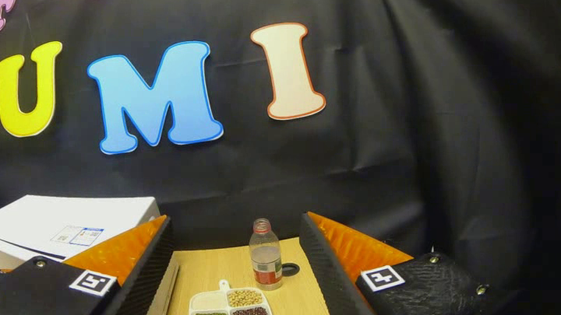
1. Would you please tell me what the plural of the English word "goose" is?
The plural of "goose" is "geese".
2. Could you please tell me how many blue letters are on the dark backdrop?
There is one blue letter on the backdrop.
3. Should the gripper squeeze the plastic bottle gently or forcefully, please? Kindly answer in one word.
Gently
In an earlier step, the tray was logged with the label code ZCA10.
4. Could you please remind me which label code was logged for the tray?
The tray was logged with the label code ZCA10.
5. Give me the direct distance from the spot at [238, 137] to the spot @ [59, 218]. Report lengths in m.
0.497 meters
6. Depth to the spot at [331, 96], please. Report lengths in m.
0.681 meters
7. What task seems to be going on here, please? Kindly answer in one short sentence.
The gripper seems to be approaching a table to handle the items on it.
